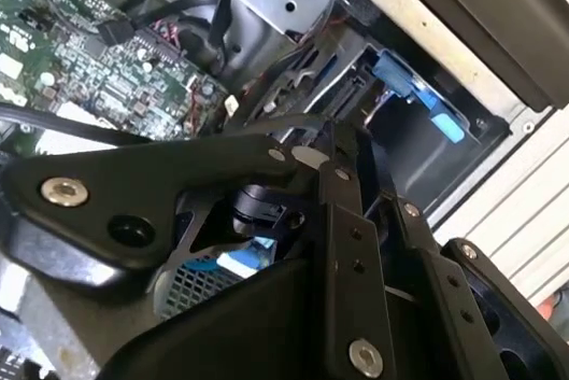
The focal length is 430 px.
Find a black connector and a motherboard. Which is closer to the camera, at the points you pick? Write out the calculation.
Black connector: at (115, 32), depth: about 25.3 cm
Motherboard: at (139, 86), depth: about 29.0 cm
Compare the depths: 25.3 < 29.0
Answer: black connector
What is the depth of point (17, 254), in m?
0.064
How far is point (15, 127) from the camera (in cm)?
29.1
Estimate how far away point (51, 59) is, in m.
0.276
